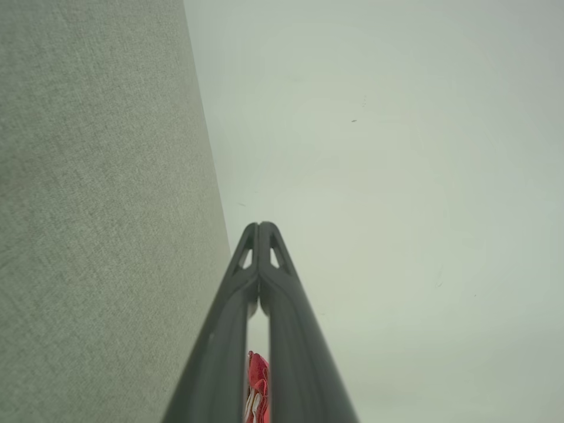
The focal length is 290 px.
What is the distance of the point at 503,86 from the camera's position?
1.508 feet

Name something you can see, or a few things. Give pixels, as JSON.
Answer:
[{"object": "garment", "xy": [258, 382]}]

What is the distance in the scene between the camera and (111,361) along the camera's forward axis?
0.177 m

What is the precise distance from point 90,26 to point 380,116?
422 millimetres

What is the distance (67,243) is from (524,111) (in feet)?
2.053

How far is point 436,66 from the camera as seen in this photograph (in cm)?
45.2

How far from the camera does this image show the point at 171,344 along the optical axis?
25.5 centimetres

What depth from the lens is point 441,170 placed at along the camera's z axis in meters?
0.517

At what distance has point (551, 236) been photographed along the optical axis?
561 millimetres

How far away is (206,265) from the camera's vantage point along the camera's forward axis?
372 millimetres

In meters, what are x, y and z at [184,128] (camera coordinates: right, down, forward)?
(-0.116, -0.099, 0.335)

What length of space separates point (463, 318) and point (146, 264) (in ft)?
2.272

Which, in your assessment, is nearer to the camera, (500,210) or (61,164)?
(61,164)

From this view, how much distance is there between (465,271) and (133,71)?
670mm

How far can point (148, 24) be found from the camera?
26.1 cm

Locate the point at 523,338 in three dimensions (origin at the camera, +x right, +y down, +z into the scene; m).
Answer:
(0.544, 0.285, 0.651)

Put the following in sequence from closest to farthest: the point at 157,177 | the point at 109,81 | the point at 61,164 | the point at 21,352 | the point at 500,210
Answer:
the point at 21,352
the point at 61,164
the point at 109,81
the point at 157,177
the point at 500,210
